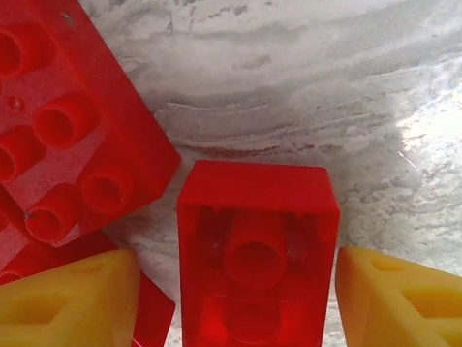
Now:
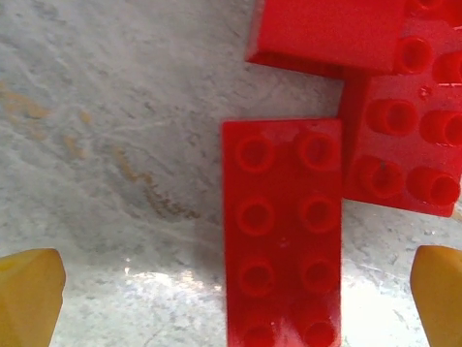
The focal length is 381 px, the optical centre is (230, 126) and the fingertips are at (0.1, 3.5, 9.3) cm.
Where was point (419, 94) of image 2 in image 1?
[16, 108]
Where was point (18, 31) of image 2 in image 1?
out of view
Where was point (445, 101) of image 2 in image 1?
[41, 93]
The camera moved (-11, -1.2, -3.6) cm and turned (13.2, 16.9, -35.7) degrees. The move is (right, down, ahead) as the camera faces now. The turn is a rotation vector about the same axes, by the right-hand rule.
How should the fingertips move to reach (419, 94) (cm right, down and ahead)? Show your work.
Same point in image 1: (16, 108)
Lens distortion: small
Without the rotation = (16, 108) rotated by (-13.2, -16.9, 35.7) degrees = (-111, 11)
Disparity in x = -111 − 419 = -530 px
Pixels from centre = -111 − 230 = -341 px
Depth = (focal length × move right − pixels from centre × move ahead) ÷ disparity = (381 × (-11) − (-341) × (-3.6)) ÷ (-530) = (-4191 − 1227.6) ÷ (-530) = -5418.6 ÷ (-530) = 10.2 cm
Right of the camera = (x − centre x) × depth ÷ focal length = (419 − 230) × 10.2 ÷ 381 = 5.1 cm
Down from the camera = (y − centre y) × depth ÷ focal length = (94 − 126) × 10.2 ÷ 381 = -0.9 cm
Offset = (right, down, depth) − fingertips = (5.1, -0.9, 10.2) − (0.1, 3.5, 9.3) = (5.0, -4.4, 0.9) cm
Is that point where the fingertips would close? no
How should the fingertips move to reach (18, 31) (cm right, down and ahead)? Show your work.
Same point in image 1: out of view, so can't triangulate
Depth by eye ≈ 11.0 cm
Right of the camera = (x − centre x) × depth ÷ focal length = (18 − 230) × 11.0 ÷ 381 = -6.1 cm
Down from the camera = (y − centre y) × depth ÷ focal length = (31 − 126) × 11.0 ÷ 381 = -2.7 cm
Offset = (right, down, depth) − fingertips = (-6.1, -2.7, 11.0) − (0.1, 3.5, 9.3) = (-6.2, -6.2, 1.7) cm
Is that point where the fingertips would close? no
